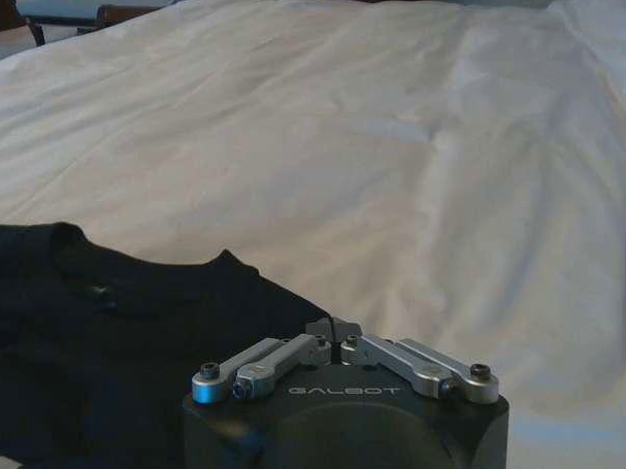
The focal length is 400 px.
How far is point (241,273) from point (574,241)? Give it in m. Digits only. 0.279
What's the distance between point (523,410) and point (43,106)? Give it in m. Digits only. 0.705
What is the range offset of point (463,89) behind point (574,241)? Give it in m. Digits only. 0.234
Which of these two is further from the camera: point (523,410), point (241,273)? point (241,273)
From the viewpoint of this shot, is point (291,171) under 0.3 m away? No
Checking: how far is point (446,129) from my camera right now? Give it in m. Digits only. 0.493
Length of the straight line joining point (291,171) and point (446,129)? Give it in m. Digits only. 0.205
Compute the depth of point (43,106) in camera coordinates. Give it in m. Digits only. 0.600
